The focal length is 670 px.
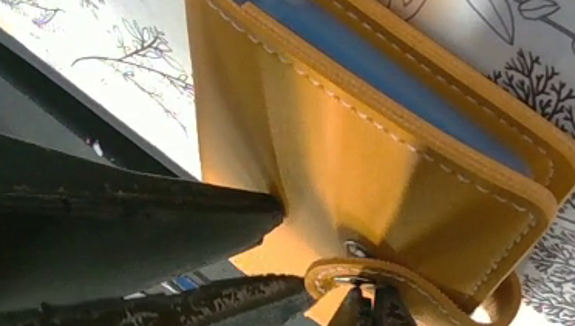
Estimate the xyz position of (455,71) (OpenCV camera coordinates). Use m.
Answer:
(0.026, -0.014, 0.104)

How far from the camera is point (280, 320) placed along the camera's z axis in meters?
0.144

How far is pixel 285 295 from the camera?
0.136 metres

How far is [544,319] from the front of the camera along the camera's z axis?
137 millimetres

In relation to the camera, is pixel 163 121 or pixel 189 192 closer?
pixel 189 192

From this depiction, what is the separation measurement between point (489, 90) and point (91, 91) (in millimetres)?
151

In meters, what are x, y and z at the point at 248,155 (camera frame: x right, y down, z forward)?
(-0.008, -0.001, 0.143)

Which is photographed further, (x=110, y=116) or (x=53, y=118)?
(x=53, y=118)

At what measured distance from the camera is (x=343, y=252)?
145mm

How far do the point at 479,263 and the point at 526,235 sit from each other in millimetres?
15

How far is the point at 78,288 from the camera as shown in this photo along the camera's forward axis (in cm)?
13.6

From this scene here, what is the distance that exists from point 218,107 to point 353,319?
5.0 cm

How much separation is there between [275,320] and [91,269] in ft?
0.125

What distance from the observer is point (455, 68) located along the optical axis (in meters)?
0.104

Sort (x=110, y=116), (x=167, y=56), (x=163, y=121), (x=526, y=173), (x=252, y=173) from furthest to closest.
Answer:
(x=110, y=116)
(x=163, y=121)
(x=167, y=56)
(x=252, y=173)
(x=526, y=173)

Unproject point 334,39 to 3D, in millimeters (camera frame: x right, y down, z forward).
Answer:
(8, -20, 111)

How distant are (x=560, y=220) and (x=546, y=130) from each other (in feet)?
0.077

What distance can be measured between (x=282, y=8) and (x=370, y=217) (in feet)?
0.134

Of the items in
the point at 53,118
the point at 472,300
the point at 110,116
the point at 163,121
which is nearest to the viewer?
the point at 472,300

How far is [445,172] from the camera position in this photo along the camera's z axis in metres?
0.101

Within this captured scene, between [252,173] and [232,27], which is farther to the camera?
[252,173]

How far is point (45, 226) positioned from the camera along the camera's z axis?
0.382 feet

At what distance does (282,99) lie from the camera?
11.8 cm
